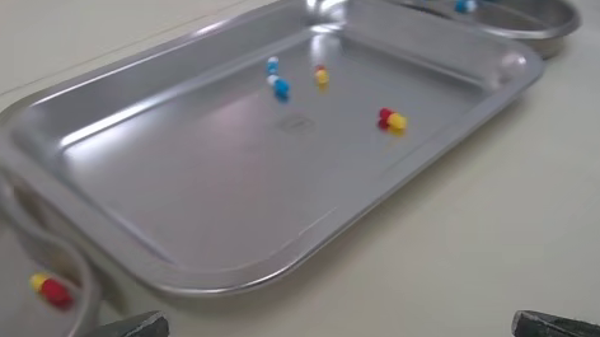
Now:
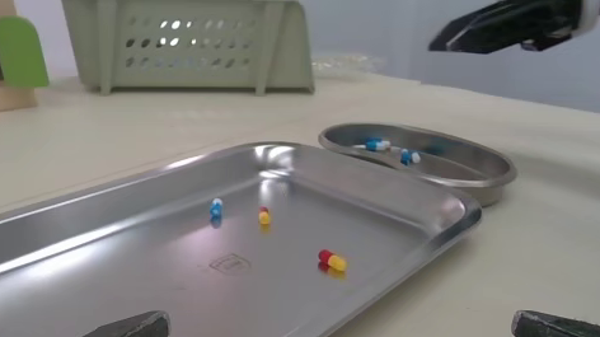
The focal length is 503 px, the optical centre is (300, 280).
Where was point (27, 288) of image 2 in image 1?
[111, 150]
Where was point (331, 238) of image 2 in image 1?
[387, 97]
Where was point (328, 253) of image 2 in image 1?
[388, 111]
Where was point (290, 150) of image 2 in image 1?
[343, 1]
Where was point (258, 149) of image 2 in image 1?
[310, 1]
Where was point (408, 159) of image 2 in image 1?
[463, 8]
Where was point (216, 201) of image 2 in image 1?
[272, 60]
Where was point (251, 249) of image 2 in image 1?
[311, 109]
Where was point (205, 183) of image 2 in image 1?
[258, 41]
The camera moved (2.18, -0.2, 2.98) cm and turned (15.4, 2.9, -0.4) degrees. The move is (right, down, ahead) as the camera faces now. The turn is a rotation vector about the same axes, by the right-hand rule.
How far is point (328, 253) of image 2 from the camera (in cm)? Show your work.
In image 1: (388, 111)
Lens distortion: small
With the camera's turn undone = (388, 111) rotated by (-15.4, -2.9, 0.4) degrees = (359, 253)
Disparity in x = 359 - 328 = 31 px
Pixels from centre = 359 - 300 = 59 px
Depth = (focal length × move right - pixels from centre × move ahead) / disparity = (503 × 2.18 - 59 × 2.98) / 31 = (1096.54 - 175.82) / 31 = 920.72 / 31 = 29.7 cm
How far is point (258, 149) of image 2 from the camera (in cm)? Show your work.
In image 1: (310, 1)
Lens distortion: small
With the camera's turn undone = (310, 1) rotated by (-15.4, -2.9, 0.4) degrees = (286, 158)
Disparity in x = 286 - 258 = 28 px
Pixels from centre = 286 - 300 = -14 px
Depth = (focal length × move right - pixels from centre × move ahead) / disparity = (503 × 2.18 - (-14) × 2.98) / 28 = (1096.54 - (-41.72)) / 28 = 1138.26 / 28 = 40.7 cm
